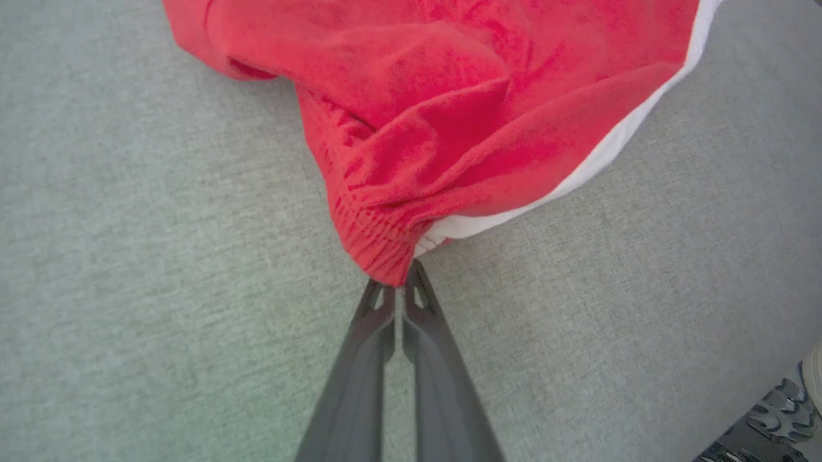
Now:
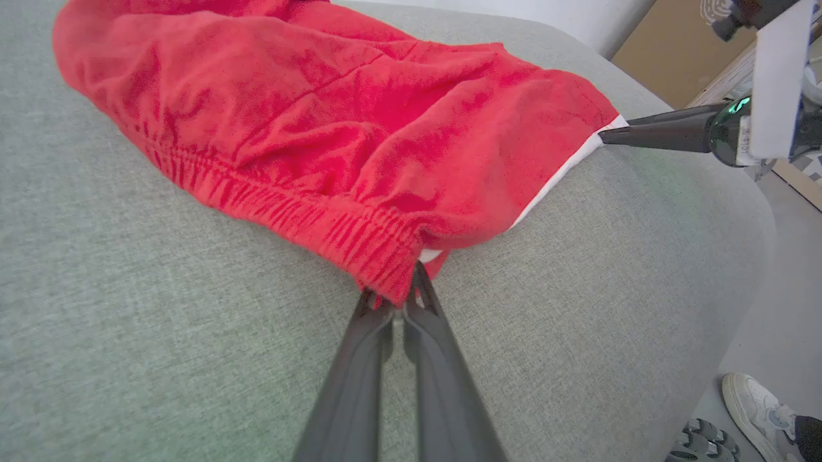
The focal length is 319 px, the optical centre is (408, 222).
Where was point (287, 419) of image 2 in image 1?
[492, 296]
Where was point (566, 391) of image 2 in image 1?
[713, 313]
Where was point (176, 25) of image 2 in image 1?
out of view
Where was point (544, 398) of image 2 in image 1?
[694, 315]
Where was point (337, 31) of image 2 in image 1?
out of view
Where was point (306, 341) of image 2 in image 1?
[503, 238]
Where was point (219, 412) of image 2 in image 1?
[444, 284]
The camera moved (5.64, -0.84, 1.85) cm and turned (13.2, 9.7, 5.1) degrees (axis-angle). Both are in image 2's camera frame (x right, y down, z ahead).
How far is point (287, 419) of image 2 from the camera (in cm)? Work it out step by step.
Match in image 1: (492, 296)
Lens distortion: small
Without the rotation = (492, 296) rotated by (-13.2, -9.7, -5.1) degrees = (450, 369)
Shift in x = 450 − 287 = 163 px
Pixels from centre = 450 − 408 = 42 px
Depth = (focal length × move right − pixels from centre × move ahead) / shift = (319 × 5.64 − 42 × 1.85) / 163 = (1799.16 − 77.7) / 163 = 1721.46 / 163 = 10.6 cm
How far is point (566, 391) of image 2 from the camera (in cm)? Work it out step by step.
Match in image 1: (713, 313)
Lens distortion: too large to triangulate
Estimated depth ≈ 14.1 cm
